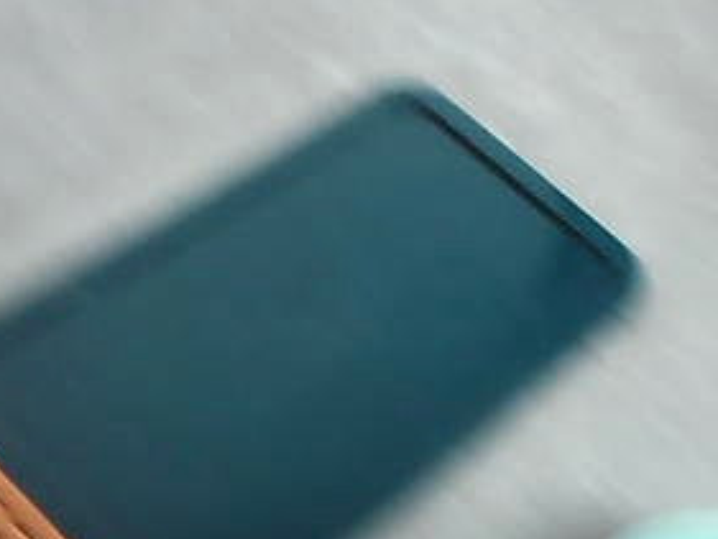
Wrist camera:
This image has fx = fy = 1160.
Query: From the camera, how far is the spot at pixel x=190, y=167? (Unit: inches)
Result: approx. 20.6 inches
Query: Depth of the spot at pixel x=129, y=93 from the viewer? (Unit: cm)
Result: approx. 54.5 centimetres
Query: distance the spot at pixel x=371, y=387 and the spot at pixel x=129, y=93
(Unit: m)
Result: approx. 0.185 metres
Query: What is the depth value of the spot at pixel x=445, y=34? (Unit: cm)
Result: approx. 60.1 centimetres
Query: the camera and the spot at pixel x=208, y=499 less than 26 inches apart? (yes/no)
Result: yes
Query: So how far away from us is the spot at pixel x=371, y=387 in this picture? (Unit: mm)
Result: approx. 459 millimetres
